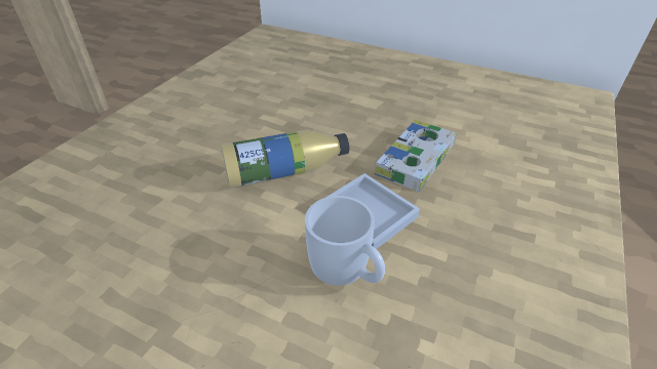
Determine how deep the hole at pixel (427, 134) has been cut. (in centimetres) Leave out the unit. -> 1.5
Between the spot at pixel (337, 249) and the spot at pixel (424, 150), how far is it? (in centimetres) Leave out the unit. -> 25.6
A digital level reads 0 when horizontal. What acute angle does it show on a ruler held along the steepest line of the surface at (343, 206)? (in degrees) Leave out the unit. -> 90
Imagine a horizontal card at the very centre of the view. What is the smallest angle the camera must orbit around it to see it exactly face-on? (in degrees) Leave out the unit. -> 49
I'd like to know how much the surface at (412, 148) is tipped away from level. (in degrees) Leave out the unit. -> 0
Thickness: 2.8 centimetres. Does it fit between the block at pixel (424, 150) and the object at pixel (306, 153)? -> Yes
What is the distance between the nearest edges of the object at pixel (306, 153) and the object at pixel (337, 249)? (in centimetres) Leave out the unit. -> 11.1
